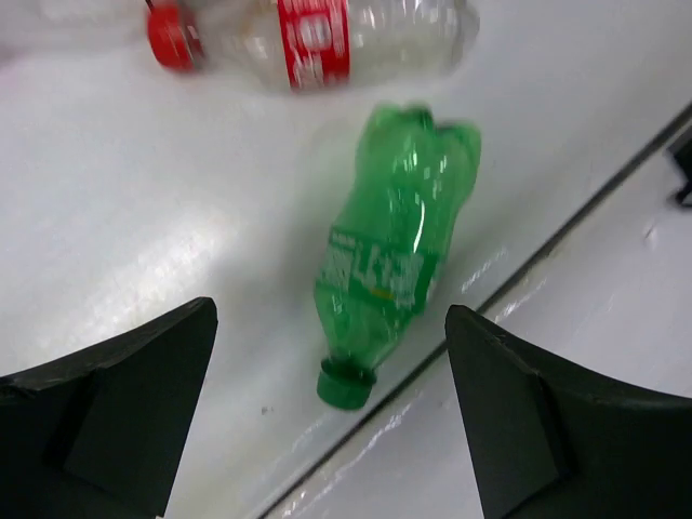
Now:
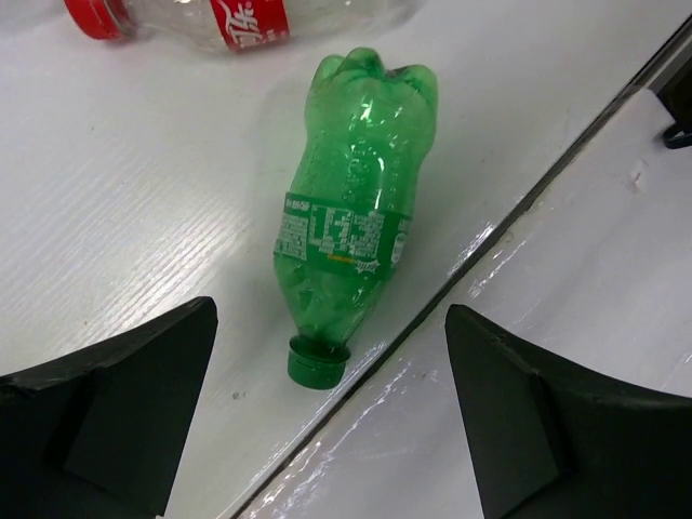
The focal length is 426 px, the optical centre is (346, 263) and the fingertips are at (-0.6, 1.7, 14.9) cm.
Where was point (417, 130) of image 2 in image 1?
[459, 180]
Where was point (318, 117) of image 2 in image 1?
[369, 161]
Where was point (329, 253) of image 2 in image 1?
[371, 288]
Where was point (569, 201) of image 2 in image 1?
[585, 251]
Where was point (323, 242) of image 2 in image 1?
[366, 278]
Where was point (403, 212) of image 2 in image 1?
[440, 254]
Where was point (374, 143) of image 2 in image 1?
[419, 189]
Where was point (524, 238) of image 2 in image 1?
[541, 281]
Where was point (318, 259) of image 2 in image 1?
[360, 292]
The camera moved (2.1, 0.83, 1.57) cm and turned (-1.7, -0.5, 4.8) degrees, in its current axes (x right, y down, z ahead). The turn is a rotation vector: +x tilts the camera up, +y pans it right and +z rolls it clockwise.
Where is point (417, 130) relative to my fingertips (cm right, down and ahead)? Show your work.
In image 1: (459, 180)
Lens distortion: small
Corrected for the turn = (459, 180) rotated by (1.7, 0.5, -4.8) degrees = (456, 157)
Parallax in x = 456 - 417 = 39 px
Pixels from centre = 456 - 346 = 110 px
Depth = (focal length * move right - pixels from centre * move ahead) / parallax = (426 * 2.1 - 110 * 1.57) / 39 = (894.6 - 172.7) / 39 = 721.9 / 39 = 18.5 cm
Right of the camera = (x - centre x) * depth / focal length = (417 - 346) * 18.5 / 426 = 3.1 cm
Down from the camera = (y - centre y) * depth / focal length = (130 - 263) * 18.5 / 426 = -5.8 cm
Offset = (right, down, depth) - fingertips = (3.1, -5.8, 18.5) - (-0.6, 1.7, 14.9) = (3.7, -7.5, 3.6) cm
Between the fingers? no
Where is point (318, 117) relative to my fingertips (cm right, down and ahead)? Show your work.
In image 1: (369, 161)
Lens distortion: small
Corrected for the turn = (369, 161) rotated by (1.7, 0.5, -4.8) degrees = (364, 146)
Parallax in x = 364 - 318 = 46 px
Pixels from centre = 364 - 346 = 18 px
Depth = (focal length * move right - pixels from centre * move ahead) / parallax = (426 * 2.1 - 18 * 1.57) / 46 = (894.6 - 28.26) / 46 = 866.34 / 46 = 18.8 cm
Right of the camera = (x - centre x) * depth / focal length = (318 - 346) * 18.8 / 426 = -1.2 cm
Down from the camera = (y - centre y) * depth / focal length = (117 - 263) * 18.8 / 426 = -6.4 cm
Offset = (right, down, depth) - fingertips = (-1.2, -6.4, 18.8) - (-0.6, 1.7, 14.9) = (-0.6, -8.1, 3.9) cm
Between the fingers? no
